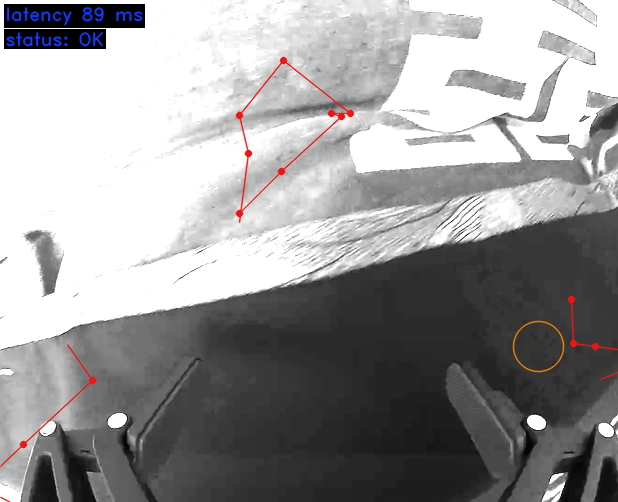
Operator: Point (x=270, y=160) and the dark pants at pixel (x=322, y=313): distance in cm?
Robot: approximately 11.5 cm
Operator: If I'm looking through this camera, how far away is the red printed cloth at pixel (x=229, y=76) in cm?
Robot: approximately 15.8 cm
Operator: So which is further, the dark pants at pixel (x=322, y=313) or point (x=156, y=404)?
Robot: the dark pants at pixel (x=322, y=313)
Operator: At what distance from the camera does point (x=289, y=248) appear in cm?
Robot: approximately 15.9 cm
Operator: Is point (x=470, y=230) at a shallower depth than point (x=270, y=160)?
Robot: yes
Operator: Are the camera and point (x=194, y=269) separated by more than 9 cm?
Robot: yes
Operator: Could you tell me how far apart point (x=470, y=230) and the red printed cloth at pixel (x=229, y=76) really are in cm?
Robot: approximately 18.2 cm
